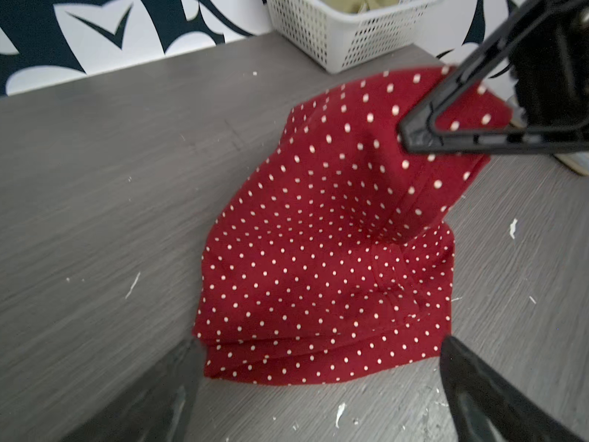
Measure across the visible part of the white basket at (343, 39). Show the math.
Real span: about 27.9 cm
Opposite edges: (285, 36), (414, 36)
Apparent span = 414 - 285 = 129 px
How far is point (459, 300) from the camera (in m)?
0.268
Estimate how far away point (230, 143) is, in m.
0.341
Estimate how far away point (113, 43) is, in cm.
39.6
